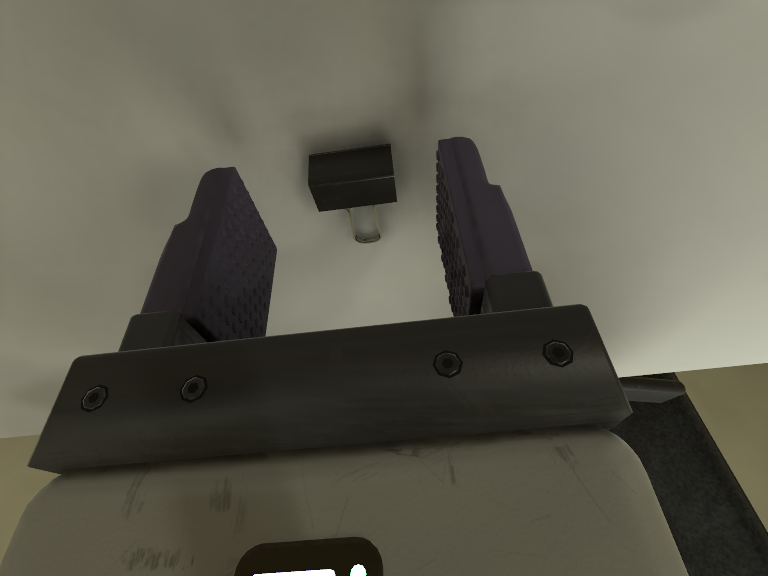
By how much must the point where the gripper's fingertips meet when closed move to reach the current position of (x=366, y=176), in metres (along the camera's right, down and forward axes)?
(0.006, -0.013, 0.016)

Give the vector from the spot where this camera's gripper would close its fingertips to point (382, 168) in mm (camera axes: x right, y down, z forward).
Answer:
(12, -16, 16)

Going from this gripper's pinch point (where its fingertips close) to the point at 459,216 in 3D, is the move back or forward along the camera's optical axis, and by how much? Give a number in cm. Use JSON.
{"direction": "back", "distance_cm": 3.5}

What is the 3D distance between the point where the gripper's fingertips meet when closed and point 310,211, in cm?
5.4

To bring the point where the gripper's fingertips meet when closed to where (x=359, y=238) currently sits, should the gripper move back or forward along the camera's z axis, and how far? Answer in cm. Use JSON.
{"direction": "forward", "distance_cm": 6.3}

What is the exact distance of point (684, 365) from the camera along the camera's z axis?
0.356 metres

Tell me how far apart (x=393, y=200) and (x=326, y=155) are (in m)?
0.031

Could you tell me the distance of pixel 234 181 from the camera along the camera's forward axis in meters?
0.112

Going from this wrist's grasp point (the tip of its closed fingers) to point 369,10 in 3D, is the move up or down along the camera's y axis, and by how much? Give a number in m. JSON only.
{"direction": "up", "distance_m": 0.053}

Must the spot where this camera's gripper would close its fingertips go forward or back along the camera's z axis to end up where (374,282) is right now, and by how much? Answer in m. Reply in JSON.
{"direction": "forward", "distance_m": 0.097}

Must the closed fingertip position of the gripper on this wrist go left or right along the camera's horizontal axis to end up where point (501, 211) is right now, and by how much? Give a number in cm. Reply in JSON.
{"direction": "right", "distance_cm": 4.0}

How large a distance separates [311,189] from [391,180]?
3.0cm

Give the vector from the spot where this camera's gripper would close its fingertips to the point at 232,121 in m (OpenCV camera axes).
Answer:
(-0.042, -0.031, 0.012)

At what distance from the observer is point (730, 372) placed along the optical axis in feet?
6.838

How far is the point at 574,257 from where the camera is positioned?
21.6 cm

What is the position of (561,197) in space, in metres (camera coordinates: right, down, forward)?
(0.082, -0.042, 0.178)

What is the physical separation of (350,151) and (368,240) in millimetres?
51

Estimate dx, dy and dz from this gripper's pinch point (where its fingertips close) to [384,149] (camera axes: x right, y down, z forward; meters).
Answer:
(0.012, -0.024, 0.021)

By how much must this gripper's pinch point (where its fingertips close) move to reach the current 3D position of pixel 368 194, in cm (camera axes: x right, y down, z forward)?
(0.6, -0.8, 2.3)

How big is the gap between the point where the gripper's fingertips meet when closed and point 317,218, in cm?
5.6
